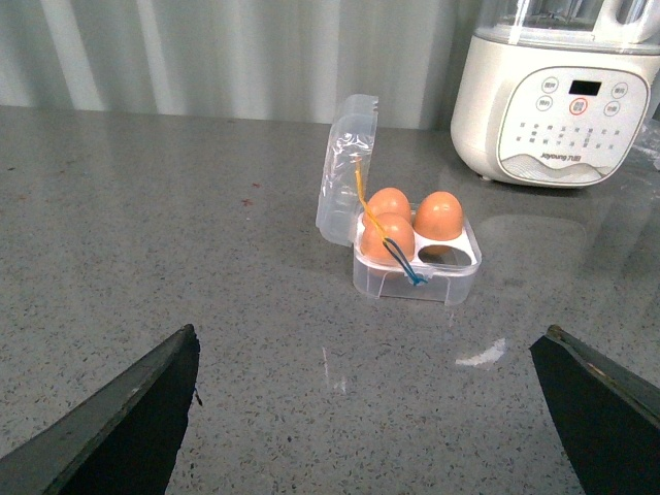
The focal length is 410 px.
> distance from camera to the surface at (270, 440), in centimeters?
22.4 centimeters
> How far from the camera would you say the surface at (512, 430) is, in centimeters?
23.6 centimeters
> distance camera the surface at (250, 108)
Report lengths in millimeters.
743 millimeters
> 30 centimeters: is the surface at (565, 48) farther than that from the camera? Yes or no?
yes
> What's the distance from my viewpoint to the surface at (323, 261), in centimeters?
37.1 centimeters
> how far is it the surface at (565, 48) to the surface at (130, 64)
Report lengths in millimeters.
664 millimeters
